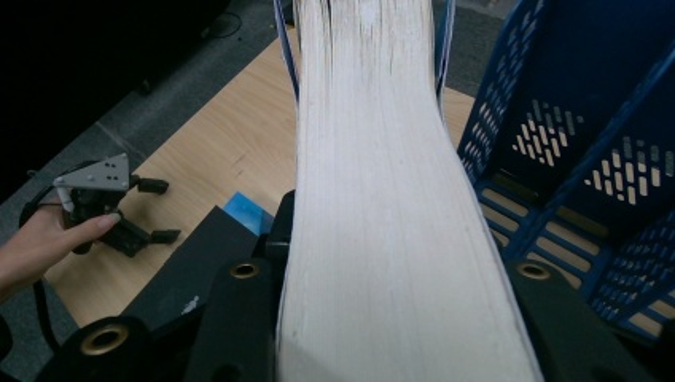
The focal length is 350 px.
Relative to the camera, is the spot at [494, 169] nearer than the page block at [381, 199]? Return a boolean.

false

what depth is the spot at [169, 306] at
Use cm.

The spot at [169, 306] lies at roughly 37.2 cm from the camera.

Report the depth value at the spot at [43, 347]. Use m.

In this image, the depth of the spot at [43, 347] is roughly 1.119 m.

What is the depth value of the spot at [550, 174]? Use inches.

From the viewpoint of this photo, the spot at [550, 174] is 15.4 in away.

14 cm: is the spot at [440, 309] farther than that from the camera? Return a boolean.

false

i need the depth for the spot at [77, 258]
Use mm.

The camera is separated from the spot at [77, 258] by 518 mm.

